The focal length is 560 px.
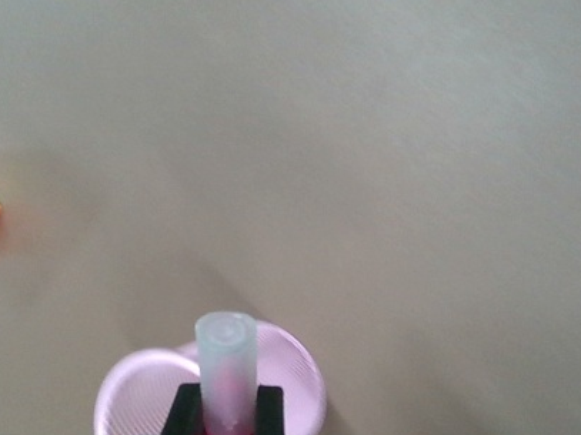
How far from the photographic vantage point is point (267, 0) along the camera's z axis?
0.332 meters

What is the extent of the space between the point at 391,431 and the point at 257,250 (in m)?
0.129

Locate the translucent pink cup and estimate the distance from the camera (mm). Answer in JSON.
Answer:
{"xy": [133, 397], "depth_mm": 285}

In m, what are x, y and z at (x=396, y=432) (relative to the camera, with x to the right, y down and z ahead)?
(0.058, 0.119, 0.304)

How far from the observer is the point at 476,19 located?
0.285 m

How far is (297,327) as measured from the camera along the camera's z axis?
327mm

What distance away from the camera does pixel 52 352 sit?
0.411 metres

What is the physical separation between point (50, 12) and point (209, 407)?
1.198 feet

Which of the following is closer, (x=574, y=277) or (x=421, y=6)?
(x=574, y=277)

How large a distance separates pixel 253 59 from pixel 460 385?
0.220 meters

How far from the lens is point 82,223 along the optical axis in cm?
39.6

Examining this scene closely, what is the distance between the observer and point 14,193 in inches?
16.73

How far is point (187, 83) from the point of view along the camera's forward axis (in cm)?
35.6

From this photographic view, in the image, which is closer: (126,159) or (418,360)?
(418,360)

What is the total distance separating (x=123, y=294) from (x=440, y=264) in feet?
0.711

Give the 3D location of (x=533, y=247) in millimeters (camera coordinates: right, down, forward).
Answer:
(118, 15, 275)

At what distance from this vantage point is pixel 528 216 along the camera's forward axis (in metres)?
0.276

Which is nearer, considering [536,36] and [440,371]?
[536,36]
